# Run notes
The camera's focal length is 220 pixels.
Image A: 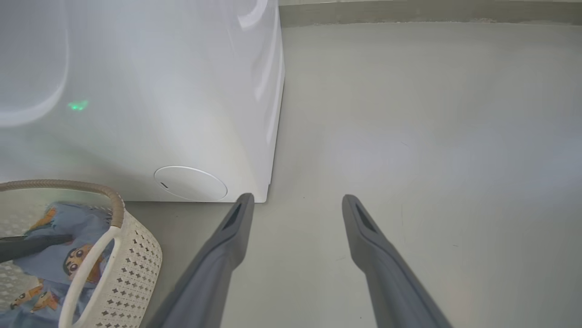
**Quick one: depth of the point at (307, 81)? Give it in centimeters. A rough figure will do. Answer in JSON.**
{"estimate_cm": 62}

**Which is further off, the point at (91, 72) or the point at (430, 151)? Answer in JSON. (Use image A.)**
{"estimate": "point at (430, 151)"}

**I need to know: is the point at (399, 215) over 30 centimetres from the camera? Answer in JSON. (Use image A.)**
{"estimate": true}

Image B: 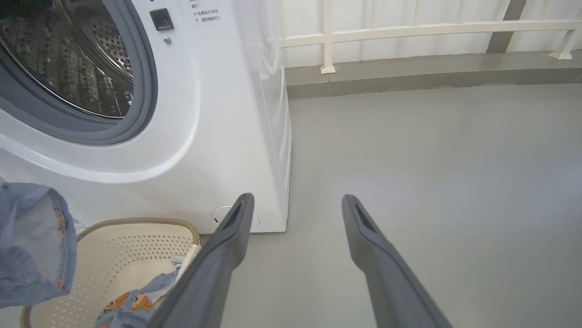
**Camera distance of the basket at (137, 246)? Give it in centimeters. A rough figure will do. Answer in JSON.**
{"estimate_cm": 50}

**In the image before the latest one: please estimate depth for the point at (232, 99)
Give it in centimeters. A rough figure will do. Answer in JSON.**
{"estimate_cm": 22}

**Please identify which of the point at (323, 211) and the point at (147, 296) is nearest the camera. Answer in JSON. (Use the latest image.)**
{"estimate": "point at (147, 296)"}

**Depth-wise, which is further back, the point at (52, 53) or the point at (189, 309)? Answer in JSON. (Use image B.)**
{"estimate": "point at (52, 53)"}

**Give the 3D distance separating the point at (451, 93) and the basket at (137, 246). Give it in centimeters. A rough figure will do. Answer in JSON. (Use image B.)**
{"estimate_cm": 125}

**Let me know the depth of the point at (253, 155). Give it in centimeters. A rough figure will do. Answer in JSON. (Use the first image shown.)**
{"estimate_cm": 29}

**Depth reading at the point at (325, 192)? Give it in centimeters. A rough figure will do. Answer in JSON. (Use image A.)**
{"estimate_cm": 41}

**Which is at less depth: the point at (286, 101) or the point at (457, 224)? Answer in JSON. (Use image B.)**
{"estimate": "point at (457, 224)"}

